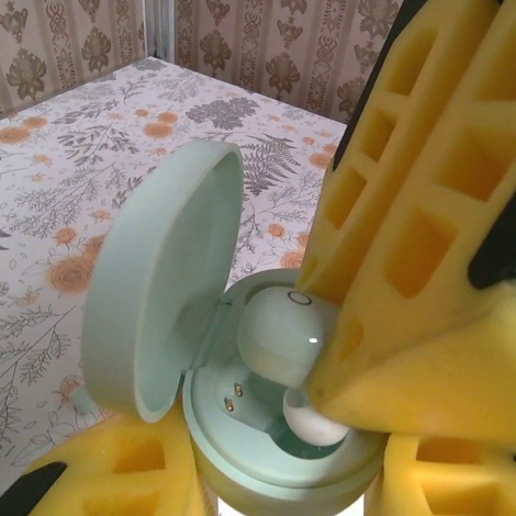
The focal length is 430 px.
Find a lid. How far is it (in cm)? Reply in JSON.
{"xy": [187, 279], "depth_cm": 8.7}
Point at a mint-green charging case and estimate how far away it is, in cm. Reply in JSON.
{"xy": [134, 362], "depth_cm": 5.3}
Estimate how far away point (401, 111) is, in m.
0.066
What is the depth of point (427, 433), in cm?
6.2
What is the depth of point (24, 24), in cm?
58.5
